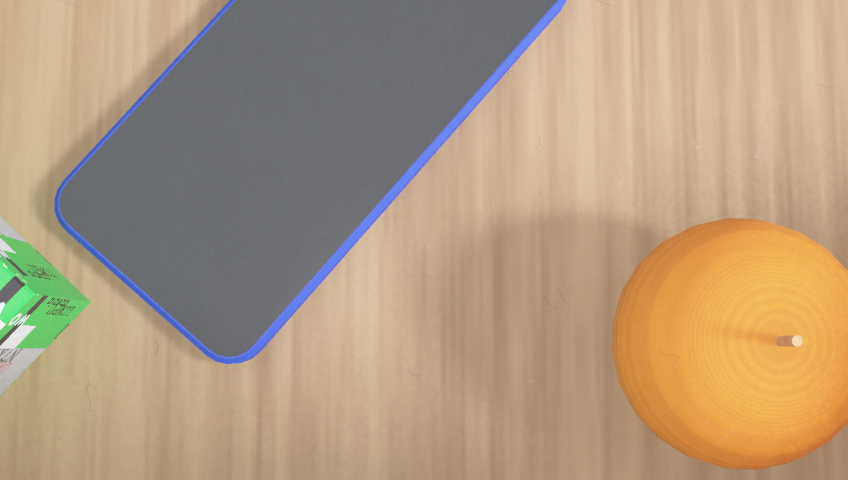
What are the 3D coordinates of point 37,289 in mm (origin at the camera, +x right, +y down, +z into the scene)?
(-98, 13, 251)

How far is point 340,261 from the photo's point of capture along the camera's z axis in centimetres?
29.1

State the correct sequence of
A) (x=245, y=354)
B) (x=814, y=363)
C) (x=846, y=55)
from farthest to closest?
(x=846, y=55) > (x=245, y=354) > (x=814, y=363)

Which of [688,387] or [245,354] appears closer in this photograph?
[688,387]

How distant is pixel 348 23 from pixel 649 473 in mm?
158

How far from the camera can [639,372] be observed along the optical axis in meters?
0.246

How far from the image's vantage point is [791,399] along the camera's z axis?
0.230 meters

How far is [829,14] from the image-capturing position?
0.301 m

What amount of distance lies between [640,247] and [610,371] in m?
0.038

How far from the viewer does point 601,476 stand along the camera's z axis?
0.935 feet

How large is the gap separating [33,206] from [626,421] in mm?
186

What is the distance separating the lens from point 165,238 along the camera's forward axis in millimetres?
283

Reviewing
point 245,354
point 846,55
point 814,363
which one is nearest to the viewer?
point 814,363

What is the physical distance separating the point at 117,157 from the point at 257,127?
4.1cm

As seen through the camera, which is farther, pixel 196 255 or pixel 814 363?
pixel 196 255

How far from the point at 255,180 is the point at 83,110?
58mm

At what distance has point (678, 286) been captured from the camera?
0.789ft

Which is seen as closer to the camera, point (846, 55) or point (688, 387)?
point (688, 387)

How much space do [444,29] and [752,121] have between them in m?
0.097

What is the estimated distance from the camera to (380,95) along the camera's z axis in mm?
288

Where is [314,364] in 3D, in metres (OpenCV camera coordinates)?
(-0.032, 0.036, 0.287)

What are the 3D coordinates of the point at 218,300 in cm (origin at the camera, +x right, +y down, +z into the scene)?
(-5.9, 1.7, 28.1)

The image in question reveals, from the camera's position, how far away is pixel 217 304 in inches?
11.05
